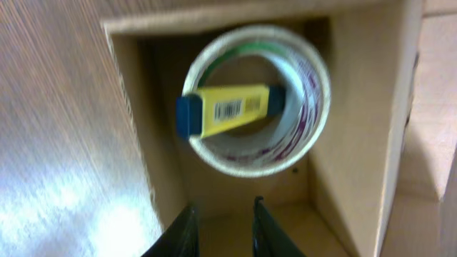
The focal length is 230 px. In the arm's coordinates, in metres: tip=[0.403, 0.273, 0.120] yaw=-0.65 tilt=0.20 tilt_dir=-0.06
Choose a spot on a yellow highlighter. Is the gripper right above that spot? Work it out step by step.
Yellow highlighter: at (224, 107)
Going straight down, the gripper lands at: (212, 155)
Gap right in the image ≈ 0.008 m
Gap up in the image ≈ 0.030 m
Image right, in the arm's axes = (cos(yaw), sin(yaw)) = (cos(-0.65), sin(-0.65)) = (0.796, -0.605)
Image up, in the arm's axes = (-sin(yaw), cos(yaw)) = (0.605, 0.796)
Move = gap right · image right + gap up · image up = 0.008 · (0.796, -0.605) + 0.030 · (0.605, 0.796) = (0.025, 0.019) m
New position = tip + move = (0.403, 0.273) + (0.025, 0.019) = (0.428, 0.292) m
Distance to move = √(0.025² + 0.019²) = 0.031 m
Lined up (within 0.02 m)? 0.031 ≥ 0.02, so no
